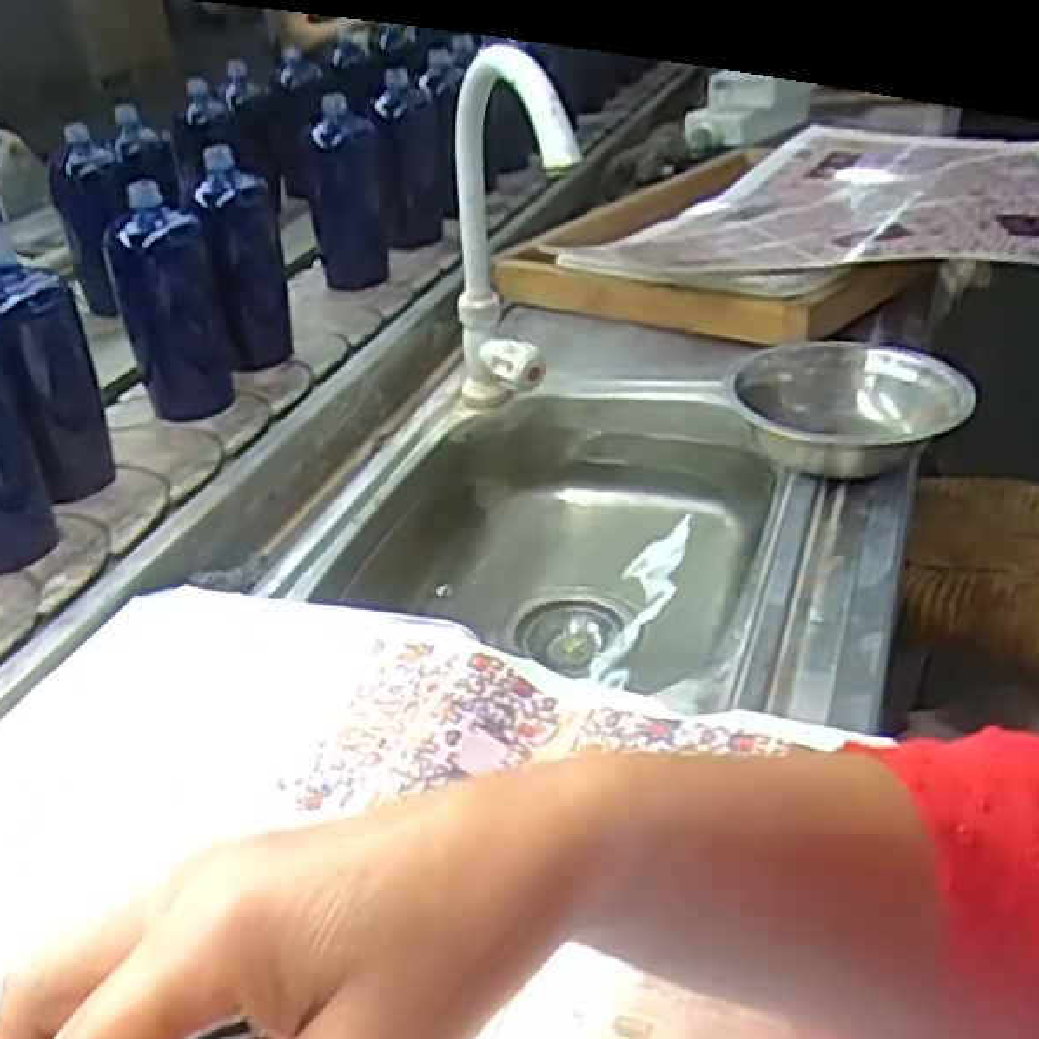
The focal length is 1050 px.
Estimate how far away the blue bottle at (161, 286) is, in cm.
93.4
